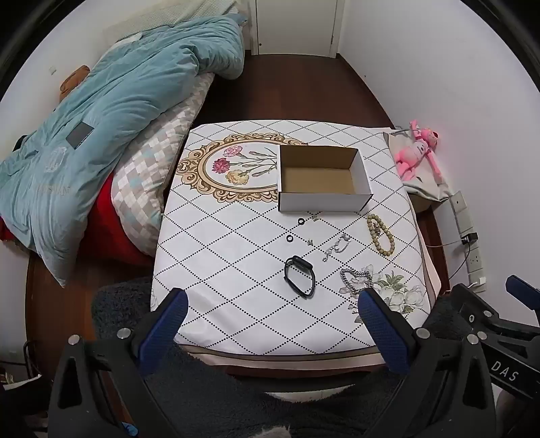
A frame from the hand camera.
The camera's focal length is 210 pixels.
Would a gripper nudging the pink plush toy straight to the image's closest side edge push it right or left? Return JSON.

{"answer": "right"}

Suppose one were moved onto the camera's line of sight to the other, both keeping their distances. Which of the pink plush toy or the black smartwatch would be blocked? Return JSON.

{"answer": "the pink plush toy"}

Moving the pink plush toy the greatest distance sideways to touch a side border, which border, left or right, would it touch? Return JSON.

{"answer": "left"}

Would the pink plush toy need a longer hook than the black smartwatch to pull it in to the camera? Return JSON.

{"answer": "yes"}

Scrolling through this picture from its upper end, which of the black smartwatch or the pink plush toy do you come across first? Return JSON.

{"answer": "the pink plush toy"}

